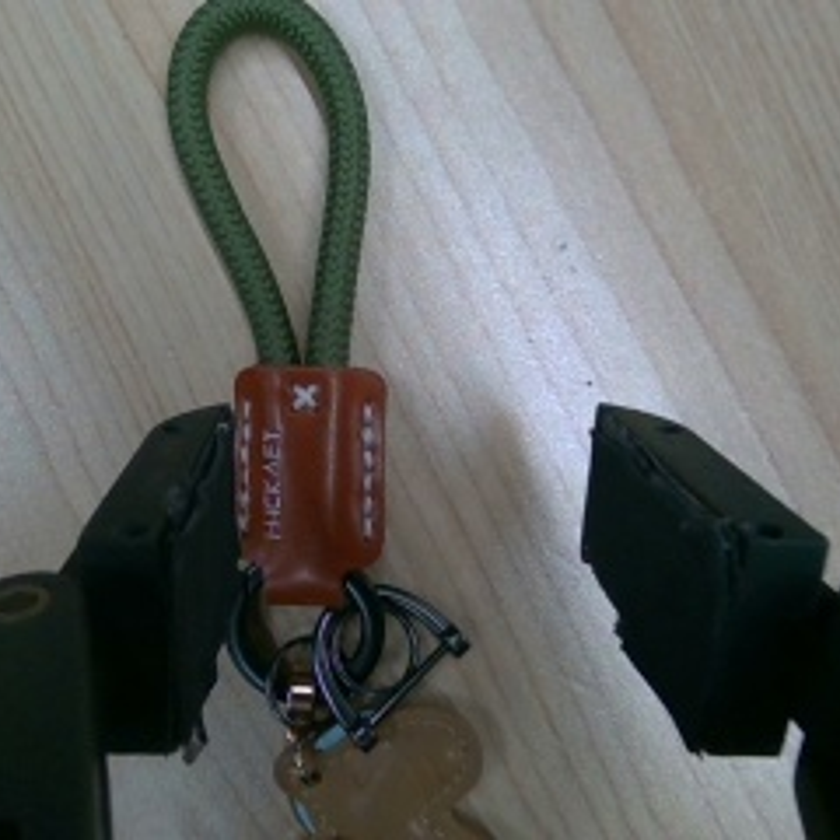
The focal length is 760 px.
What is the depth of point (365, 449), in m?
0.124
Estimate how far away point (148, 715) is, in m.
0.073
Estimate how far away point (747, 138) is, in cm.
13.1
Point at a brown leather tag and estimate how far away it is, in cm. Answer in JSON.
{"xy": [390, 792], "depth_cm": 13.0}
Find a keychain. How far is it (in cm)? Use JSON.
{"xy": [309, 400], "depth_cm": 12.2}
